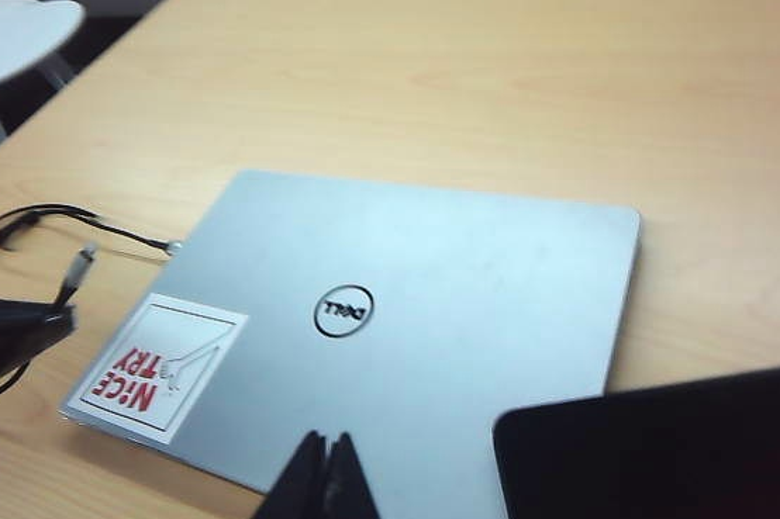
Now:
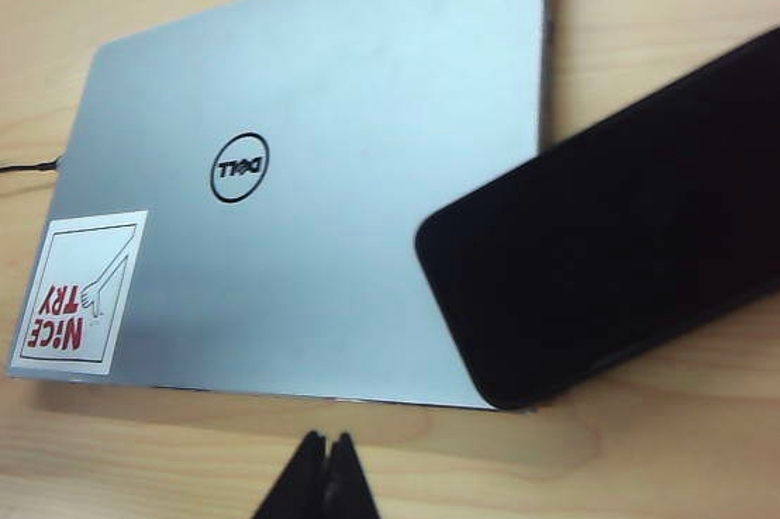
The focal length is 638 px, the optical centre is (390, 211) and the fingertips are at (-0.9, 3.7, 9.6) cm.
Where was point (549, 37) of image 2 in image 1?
[623, 307]
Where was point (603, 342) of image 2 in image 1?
out of view
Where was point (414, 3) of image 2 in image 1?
[526, 242]
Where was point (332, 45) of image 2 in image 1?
[449, 246]
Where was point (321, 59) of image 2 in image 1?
[437, 253]
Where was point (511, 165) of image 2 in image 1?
[581, 394]
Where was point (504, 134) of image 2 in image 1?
[575, 367]
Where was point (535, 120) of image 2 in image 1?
[606, 367]
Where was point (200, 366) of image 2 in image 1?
[261, 466]
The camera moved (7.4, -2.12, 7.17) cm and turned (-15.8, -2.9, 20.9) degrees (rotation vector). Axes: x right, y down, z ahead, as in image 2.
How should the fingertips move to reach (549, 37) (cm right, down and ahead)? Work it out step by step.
Same point in image 1: (623, 307)
Lens distortion: small
With the camera's turn undone = (623, 307) rotated by (15.8, 2.9, -20.9) degrees = (651, 35)
Shift in x = 651 - 549 = 102 px
Pixels from centre = 651 - 390 = 261 px
Depth = (focal length * move right - pixels from centre * move ahead) / shift = (638 * 7.4 - 261 * 7.17) / 102 = (4721.2 - 1871.37) / 102 = 2849.83 / 102 = 27.9 cm
Right of the camera = (x - centre x) * depth / focal length = (549 - 390) * 27.9 / 638 = 7.0 cm
Down from the camera = (y - centre y) * depth / focal length = (37 - 211) * 27.9 / 638 = -7.6 cm
Offset = (right, down, depth) - fingertips = (7.0, -7.6, 27.9) - (-0.9, 3.7, 9.6) = (7.9, -11.3, 18.3) cm
Is that point where the fingertips would close? no
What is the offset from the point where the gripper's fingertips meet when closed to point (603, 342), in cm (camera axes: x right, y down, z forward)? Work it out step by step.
Same point in image 1: out of view, so can't triangulate
Estimated depth ≈ 21.2 cm
Right of the camera = (x - centre x) * depth / focal length = (603 - 390) * 21.2 / 638 = 7.1 cm
Down from the camera = (y - centre y) * depth / focal length = (342 - 211) * 21.2 / 638 = 4.4 cm
Offset = (right, down, depth) - fingertips = (7.1, 4.4, 21.2) - (-0.9, 3.7, 9.6) = (8.0, 0.7, 11.6) cm
Is that point where the fingertips would close? no
